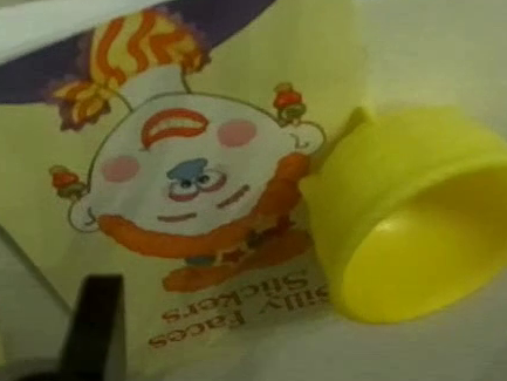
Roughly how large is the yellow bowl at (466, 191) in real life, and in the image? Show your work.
Real span ≈ 5.6 cm
Edges: (337, 308), (482, 126)
Apparent span = sqrt((482 - 337)^2 + (308 - 126)^2) = 233 px
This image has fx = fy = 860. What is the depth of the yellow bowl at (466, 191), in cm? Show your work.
Depth = focal length * real span / apparent span = 860 * 5.6 / 233 = 20.7 cm
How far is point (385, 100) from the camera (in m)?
0.222
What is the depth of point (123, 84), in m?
0.199
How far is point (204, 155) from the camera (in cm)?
22.3
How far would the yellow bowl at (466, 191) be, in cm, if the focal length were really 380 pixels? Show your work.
Depth = focal length * real span / apparent span = 380 * 5.6 / 233 = 9.1 cm
